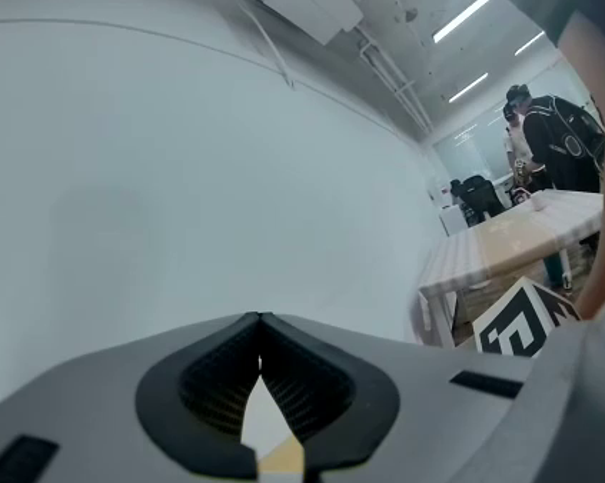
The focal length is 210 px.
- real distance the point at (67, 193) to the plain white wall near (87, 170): 6.8 cm.
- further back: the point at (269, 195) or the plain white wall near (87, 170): The point at (269, 195).
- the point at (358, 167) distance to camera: 126.1 cm.
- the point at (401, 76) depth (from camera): 246.4 cm.
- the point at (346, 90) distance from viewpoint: 198.9 cm.
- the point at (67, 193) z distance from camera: 25.9 cm.
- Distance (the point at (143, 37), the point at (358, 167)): 127.1 cm.
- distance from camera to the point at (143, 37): 45.4 cm.
